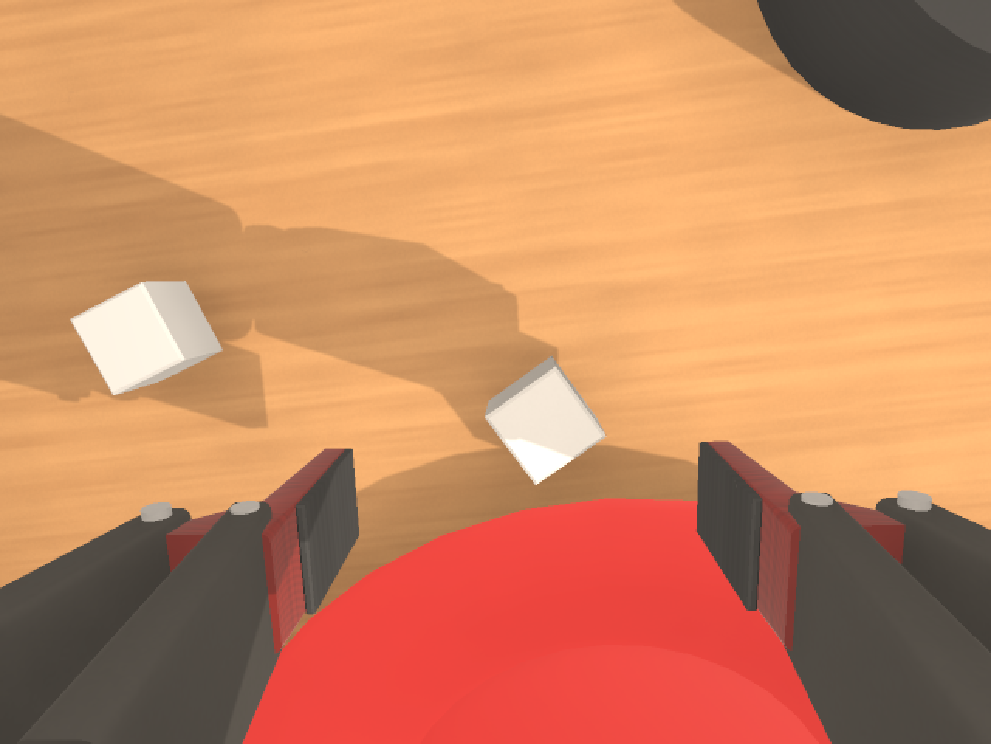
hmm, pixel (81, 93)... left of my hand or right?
Left.

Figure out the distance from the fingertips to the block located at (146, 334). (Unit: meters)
0.108m.

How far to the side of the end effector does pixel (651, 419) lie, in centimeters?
Right 3.8cm.

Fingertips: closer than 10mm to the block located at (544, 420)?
Nope.

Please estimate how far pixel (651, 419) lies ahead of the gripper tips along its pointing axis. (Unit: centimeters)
4.5cm.

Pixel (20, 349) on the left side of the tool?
Yep.

